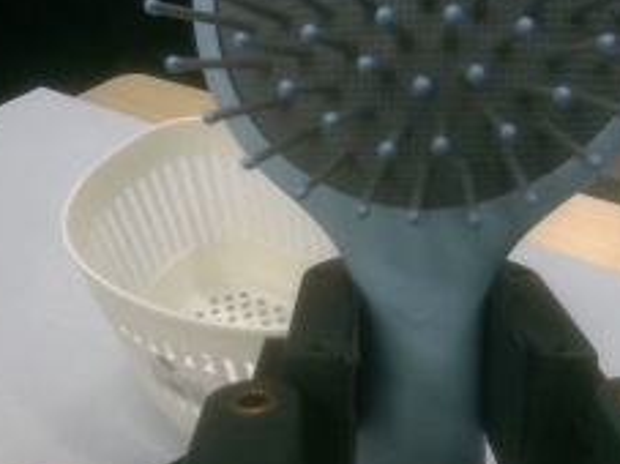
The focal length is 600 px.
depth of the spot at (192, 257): 13 inches.
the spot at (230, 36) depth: 3 inches.
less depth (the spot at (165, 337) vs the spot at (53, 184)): The spot at (165, 337).
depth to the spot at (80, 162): 19 inches.
